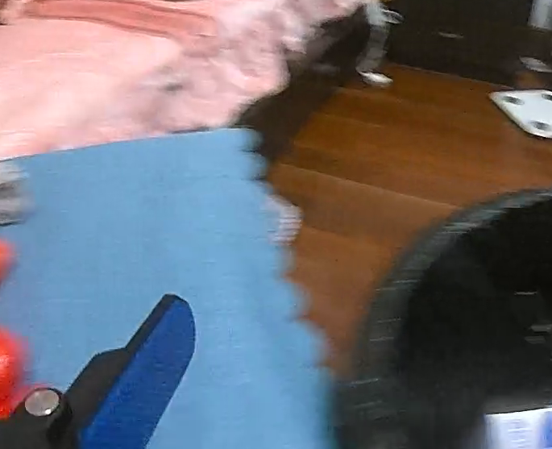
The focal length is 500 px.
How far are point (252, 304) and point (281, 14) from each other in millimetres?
957

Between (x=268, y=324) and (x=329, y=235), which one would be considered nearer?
(x=268, y=324)

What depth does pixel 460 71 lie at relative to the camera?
1665 mm

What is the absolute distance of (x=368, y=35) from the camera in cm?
159.7

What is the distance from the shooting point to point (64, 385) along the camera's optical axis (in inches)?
9.98

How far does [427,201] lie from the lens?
3.845 feet

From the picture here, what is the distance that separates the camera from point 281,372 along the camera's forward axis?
10.48 inches

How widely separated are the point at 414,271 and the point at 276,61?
886 millimetres

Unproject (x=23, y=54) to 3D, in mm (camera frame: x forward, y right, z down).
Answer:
(761, -462, -277)

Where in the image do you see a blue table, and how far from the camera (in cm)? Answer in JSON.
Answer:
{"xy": [157, 268], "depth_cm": 32.4}

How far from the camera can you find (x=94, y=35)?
81.4 centimetres

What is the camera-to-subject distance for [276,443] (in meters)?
0.23

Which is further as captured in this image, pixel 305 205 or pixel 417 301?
pixel 305 205

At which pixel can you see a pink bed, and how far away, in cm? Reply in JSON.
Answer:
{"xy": [60, 42], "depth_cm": 79.5}

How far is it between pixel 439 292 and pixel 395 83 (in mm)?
1481

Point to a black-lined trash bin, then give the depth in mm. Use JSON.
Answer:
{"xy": [544, 219], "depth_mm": 331}

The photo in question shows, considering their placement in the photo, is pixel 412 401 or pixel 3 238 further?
pixel 3 238

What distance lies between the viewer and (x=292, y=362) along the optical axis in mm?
273

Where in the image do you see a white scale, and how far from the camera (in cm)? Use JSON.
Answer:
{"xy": [551, 111], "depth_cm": 145.5}

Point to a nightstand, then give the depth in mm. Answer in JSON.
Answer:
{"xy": [464, 11], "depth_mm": 1519}

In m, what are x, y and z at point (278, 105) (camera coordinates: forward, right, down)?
(1.178, 0.002, -0.286)

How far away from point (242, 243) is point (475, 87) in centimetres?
154.0
